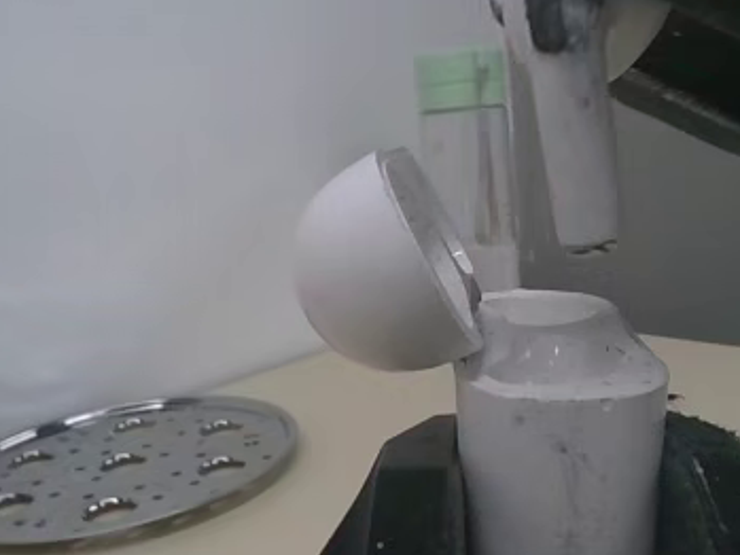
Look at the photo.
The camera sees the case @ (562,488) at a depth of 74 mm.
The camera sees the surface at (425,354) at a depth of 79 mm.
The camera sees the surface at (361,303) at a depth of 76 mm.
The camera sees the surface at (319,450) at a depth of 535 mm.
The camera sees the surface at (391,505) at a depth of 74 mm.
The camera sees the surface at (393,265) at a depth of 74 mm.
